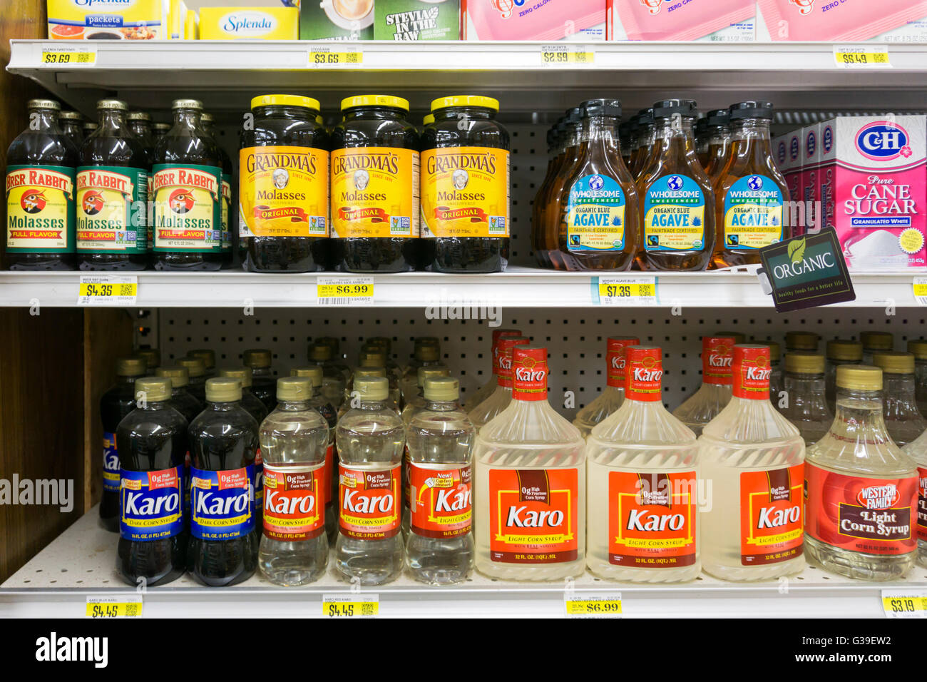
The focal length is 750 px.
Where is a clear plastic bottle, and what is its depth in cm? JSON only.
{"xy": [643, 484], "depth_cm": 74.5}
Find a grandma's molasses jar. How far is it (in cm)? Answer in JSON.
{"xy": [465, 187], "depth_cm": 74.7}
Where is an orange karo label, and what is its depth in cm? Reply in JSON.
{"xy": [771, 515], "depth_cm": 75.1}
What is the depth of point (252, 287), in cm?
72.7
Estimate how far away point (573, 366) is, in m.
1.06
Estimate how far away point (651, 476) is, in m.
0.75
